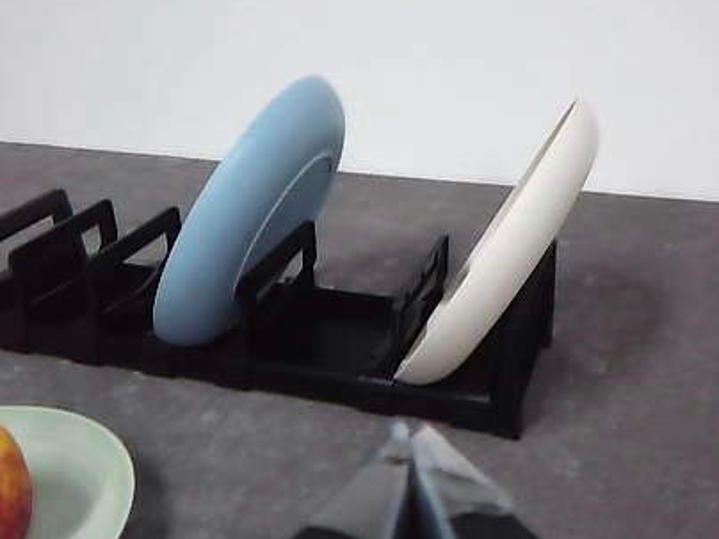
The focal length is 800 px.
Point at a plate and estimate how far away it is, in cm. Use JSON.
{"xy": [269, 185], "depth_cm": 44.8}
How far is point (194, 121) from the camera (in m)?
0.92
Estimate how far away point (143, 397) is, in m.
0.52
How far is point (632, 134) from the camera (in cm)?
77.5
